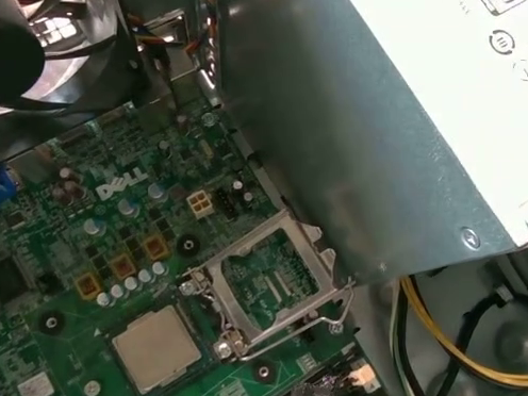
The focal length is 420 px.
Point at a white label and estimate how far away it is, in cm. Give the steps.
Location: (131, 179)
Opposite edges: (98, 195), (141, 172)
Apparent span = sqrt((141 - 98)^2 + (195 - 172)^2) = 49 px
Physical span: about 2.5 cm
Depth = focal length * physical span / apparent span = 420 * 2.5 / 49 = 21.4 cm
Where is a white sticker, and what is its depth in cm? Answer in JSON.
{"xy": [36, 389], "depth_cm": 19.6}
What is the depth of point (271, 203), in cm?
23.1
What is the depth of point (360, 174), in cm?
13.7
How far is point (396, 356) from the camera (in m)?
0.215
